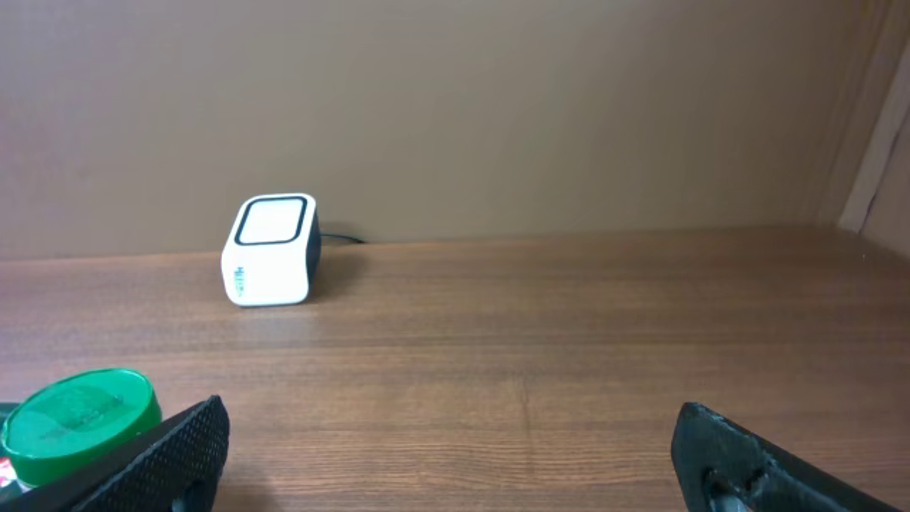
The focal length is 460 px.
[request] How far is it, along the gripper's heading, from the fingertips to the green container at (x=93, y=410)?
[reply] 11.8 cm
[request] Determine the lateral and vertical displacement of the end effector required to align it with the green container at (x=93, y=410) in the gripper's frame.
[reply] 19.6 cm left, 10.9 cm down
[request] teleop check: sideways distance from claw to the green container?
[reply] 19.6 cm left
